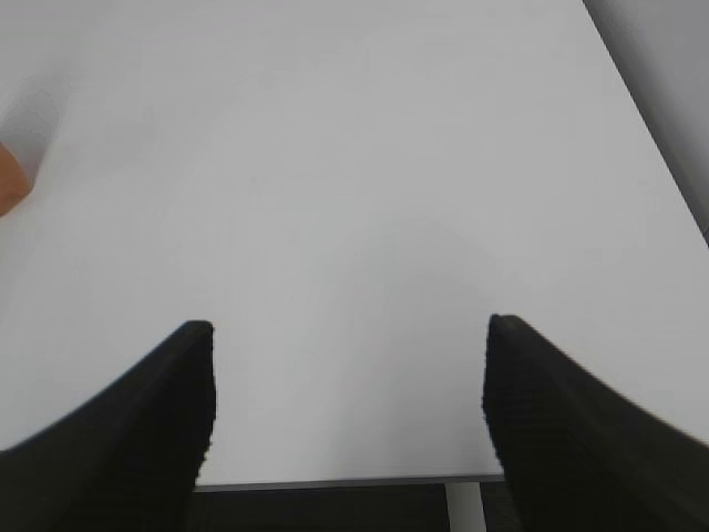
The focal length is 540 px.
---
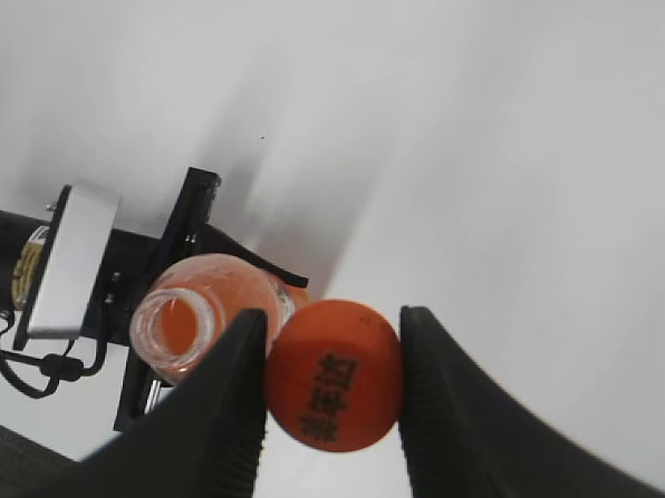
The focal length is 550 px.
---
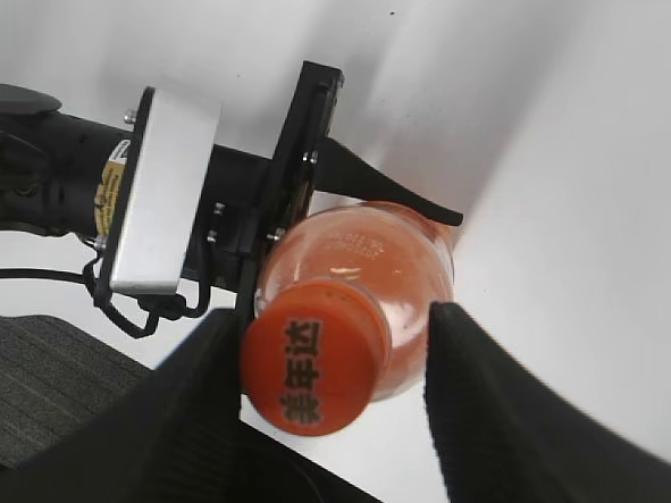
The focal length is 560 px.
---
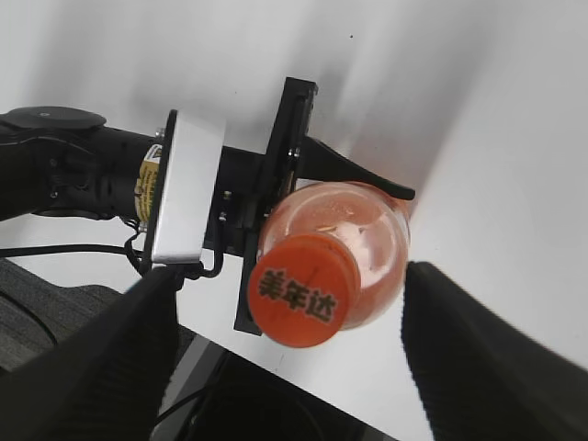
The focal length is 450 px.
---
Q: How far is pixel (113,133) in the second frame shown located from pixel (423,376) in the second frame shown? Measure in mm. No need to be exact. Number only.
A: 417
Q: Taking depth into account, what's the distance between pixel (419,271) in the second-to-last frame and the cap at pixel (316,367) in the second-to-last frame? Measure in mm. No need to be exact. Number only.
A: 48
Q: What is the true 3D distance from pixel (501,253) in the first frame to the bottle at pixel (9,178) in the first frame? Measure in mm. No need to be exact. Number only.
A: 389
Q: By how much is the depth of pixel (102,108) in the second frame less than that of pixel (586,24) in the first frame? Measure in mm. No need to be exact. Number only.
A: 149
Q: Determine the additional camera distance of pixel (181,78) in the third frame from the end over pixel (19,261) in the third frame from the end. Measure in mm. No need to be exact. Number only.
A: 126
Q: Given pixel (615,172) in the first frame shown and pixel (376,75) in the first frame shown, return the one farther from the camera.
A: pixel (376,75) in the first frame shown
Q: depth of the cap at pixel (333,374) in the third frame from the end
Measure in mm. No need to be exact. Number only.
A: 107
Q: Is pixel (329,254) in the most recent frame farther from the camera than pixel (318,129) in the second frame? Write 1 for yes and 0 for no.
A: 0
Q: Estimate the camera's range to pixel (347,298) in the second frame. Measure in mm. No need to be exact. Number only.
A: 421
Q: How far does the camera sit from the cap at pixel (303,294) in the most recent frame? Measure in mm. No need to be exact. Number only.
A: 123
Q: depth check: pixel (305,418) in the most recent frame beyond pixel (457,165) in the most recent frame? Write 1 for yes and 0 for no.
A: 1
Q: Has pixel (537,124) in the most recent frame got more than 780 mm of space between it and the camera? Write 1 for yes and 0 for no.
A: 0
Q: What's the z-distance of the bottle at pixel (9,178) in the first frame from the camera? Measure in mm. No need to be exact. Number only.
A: 430
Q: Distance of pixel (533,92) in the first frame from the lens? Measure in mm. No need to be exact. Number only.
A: 533
